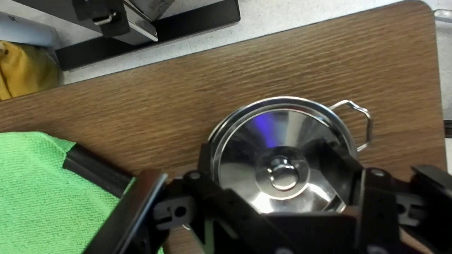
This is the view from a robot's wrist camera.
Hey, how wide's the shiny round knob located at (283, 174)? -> 20 mm
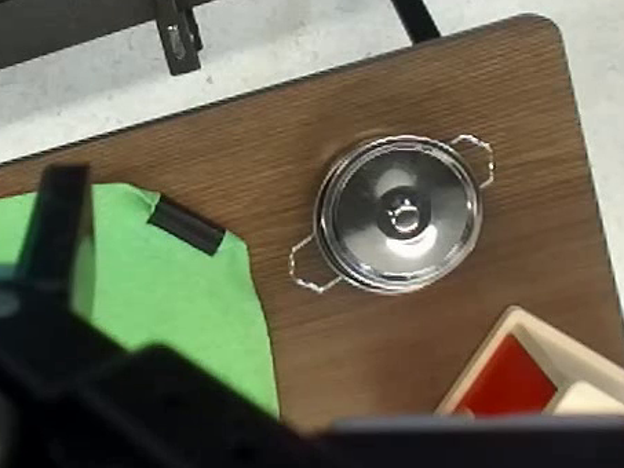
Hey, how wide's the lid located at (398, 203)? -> 102 mm
